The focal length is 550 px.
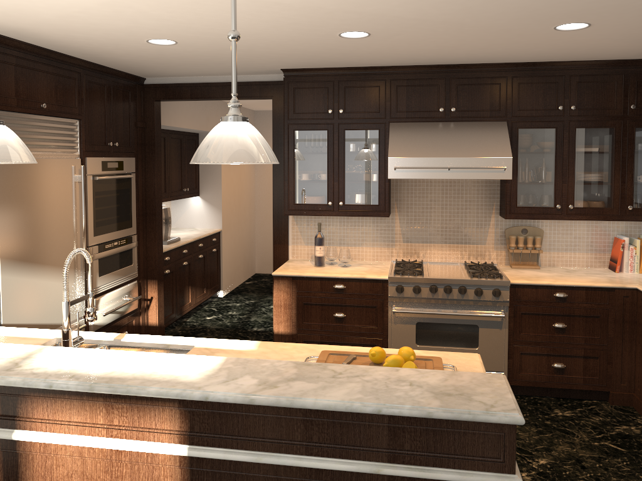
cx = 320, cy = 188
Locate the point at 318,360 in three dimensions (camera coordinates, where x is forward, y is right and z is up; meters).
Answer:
(2.46, -0.01, -0.77)

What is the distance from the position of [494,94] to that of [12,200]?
3.59 metres

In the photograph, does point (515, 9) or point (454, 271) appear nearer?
point (515, 9)

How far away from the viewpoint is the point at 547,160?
441 cm

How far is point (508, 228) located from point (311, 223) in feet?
5.63

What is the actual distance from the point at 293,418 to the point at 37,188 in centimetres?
286

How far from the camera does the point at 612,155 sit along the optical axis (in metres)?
4.32

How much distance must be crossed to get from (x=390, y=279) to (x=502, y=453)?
2.67 m

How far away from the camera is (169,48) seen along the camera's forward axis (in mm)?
3833

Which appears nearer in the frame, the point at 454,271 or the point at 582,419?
the point at 582,419

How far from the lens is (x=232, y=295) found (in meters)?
7.42

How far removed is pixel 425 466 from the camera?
165cm

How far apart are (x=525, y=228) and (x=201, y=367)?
3.55 metres

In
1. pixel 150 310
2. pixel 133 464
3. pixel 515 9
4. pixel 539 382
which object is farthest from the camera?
pixel 150 310

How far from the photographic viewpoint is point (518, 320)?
4.21 metres

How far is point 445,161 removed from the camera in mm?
4241

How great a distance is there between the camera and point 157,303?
17.5ft

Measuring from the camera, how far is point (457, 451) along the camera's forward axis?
1.64m

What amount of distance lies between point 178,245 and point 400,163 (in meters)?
2.83

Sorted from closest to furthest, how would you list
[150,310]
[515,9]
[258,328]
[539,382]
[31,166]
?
1. [515,9]
2. [31,166]
3. [539,382]
4. [150,310]
5. [258,328]

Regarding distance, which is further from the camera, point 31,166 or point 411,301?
point 411,301

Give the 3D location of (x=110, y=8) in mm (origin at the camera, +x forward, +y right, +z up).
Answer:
(2814, -1069, 915)

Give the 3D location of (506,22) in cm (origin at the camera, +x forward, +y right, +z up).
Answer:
(311, 104, 93)
